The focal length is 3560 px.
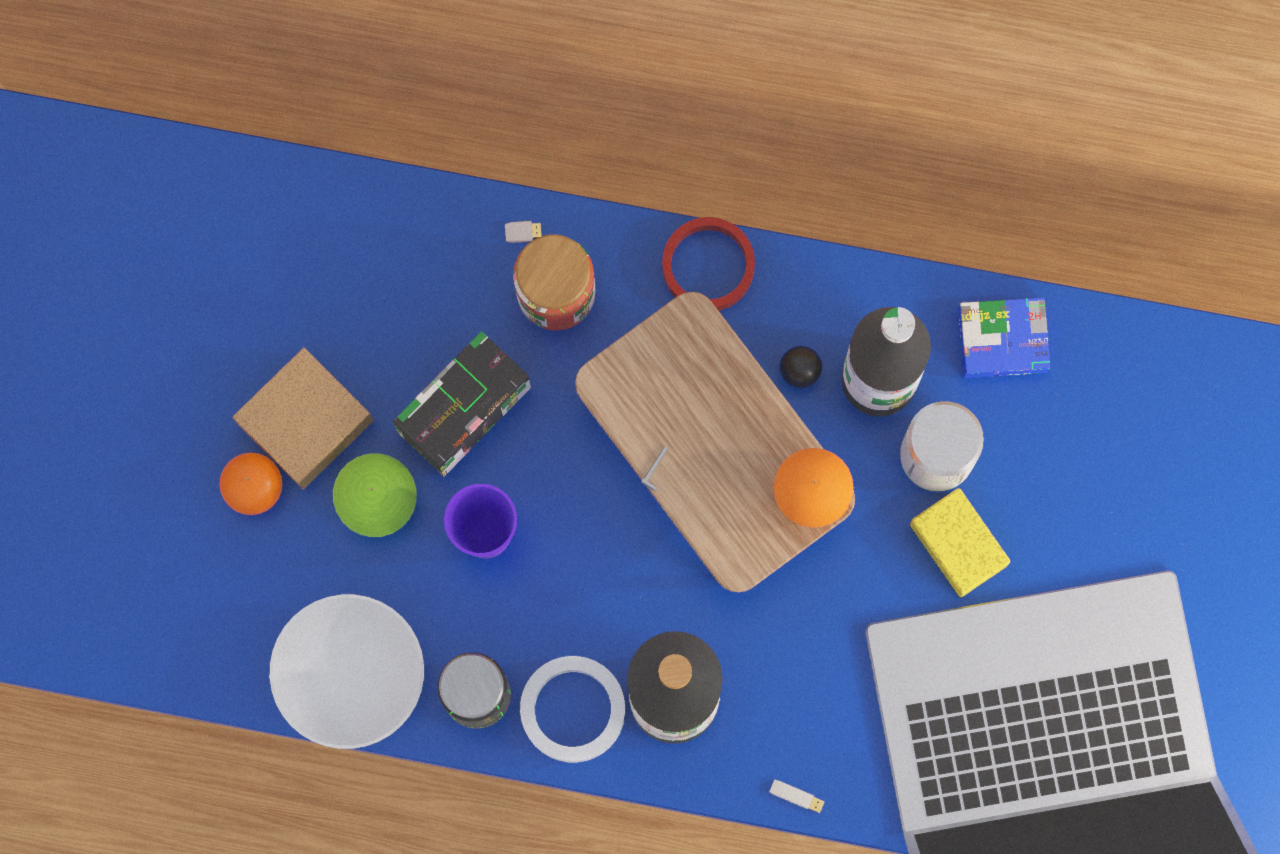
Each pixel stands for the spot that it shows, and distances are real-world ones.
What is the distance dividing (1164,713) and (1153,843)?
16.4cm

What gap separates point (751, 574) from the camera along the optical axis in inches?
135.68

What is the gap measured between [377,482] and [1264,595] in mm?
886

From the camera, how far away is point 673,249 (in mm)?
3575

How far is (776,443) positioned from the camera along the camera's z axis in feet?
11.373

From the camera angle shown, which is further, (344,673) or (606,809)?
(606,809)

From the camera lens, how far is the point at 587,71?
375.4cm

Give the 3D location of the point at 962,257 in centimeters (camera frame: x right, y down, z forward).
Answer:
(38.9, -20.4, 429.1)

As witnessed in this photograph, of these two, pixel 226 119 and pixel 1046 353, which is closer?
pixel 1046 353

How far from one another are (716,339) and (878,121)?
1.254ft

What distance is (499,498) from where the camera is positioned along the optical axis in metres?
3.475

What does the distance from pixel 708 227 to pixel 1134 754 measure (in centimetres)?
67.5

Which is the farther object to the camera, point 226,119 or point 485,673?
point 226,119

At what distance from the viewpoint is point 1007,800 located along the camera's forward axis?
349.2cm

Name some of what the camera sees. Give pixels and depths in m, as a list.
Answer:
- laptop (1052, 726): 3.503 m
- USB stick (796, 796): 3.499 m

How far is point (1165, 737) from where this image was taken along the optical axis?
350.2 centimetres

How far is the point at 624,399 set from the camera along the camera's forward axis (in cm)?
347.4

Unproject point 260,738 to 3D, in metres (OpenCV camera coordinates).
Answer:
(-0.470, 0.386, 4.405)
